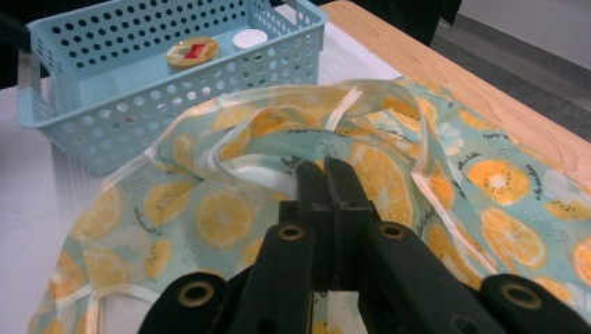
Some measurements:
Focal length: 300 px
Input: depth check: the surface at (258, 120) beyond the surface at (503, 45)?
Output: no
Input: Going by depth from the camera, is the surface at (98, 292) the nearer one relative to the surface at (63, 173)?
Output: yes
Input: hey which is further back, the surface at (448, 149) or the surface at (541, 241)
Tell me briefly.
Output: The surface at (448, 149) lies farther out.
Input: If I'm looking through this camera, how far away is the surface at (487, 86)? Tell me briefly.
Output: Roughly 38.2 centimeters from the viewpoint.
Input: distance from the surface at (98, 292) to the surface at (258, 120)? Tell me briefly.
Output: Straight line: 18.6 centimeters.
